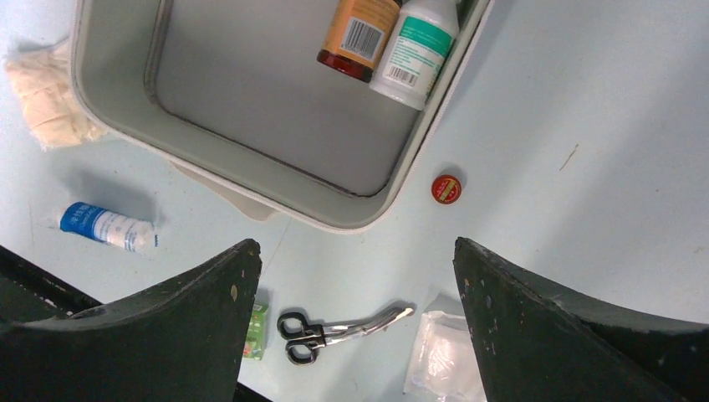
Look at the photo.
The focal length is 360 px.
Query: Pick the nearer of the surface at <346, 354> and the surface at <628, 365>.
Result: The surface at <628, 365>.
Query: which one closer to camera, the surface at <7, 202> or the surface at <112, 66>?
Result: The surface at <112, 66>.
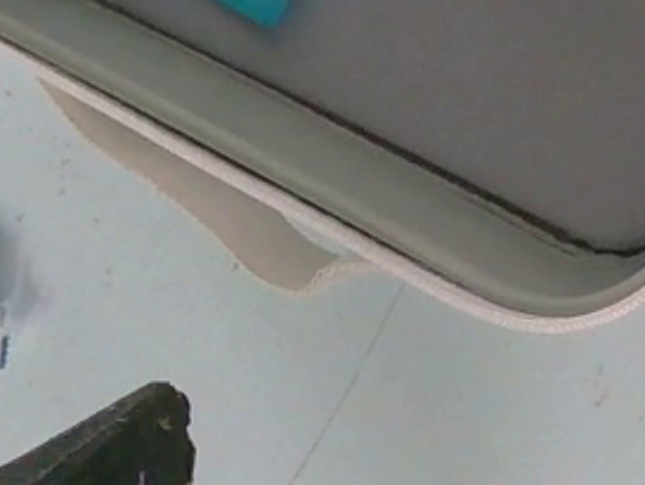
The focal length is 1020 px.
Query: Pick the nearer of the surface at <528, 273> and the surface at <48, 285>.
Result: The surface at <528, 273>.
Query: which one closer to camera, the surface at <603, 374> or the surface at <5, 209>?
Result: The surface at <603, 374>.
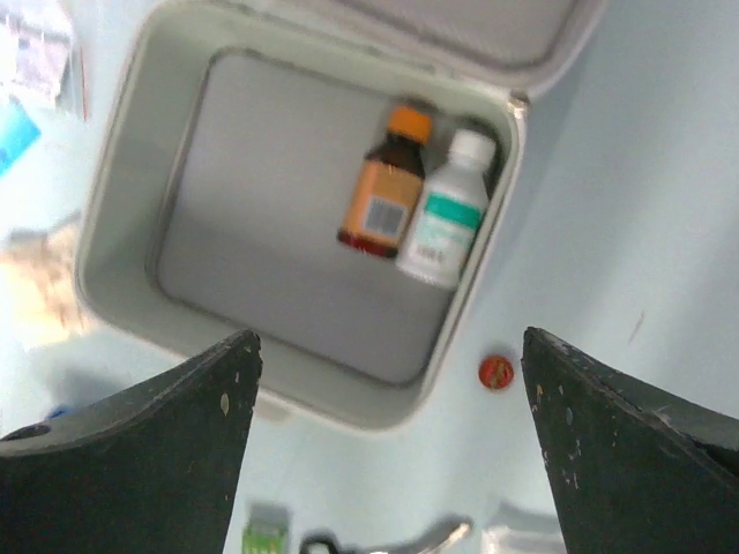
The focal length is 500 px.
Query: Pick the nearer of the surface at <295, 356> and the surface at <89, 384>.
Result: The surface at <295, 356>.
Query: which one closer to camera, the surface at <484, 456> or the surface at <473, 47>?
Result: The surface at <473, 47>.
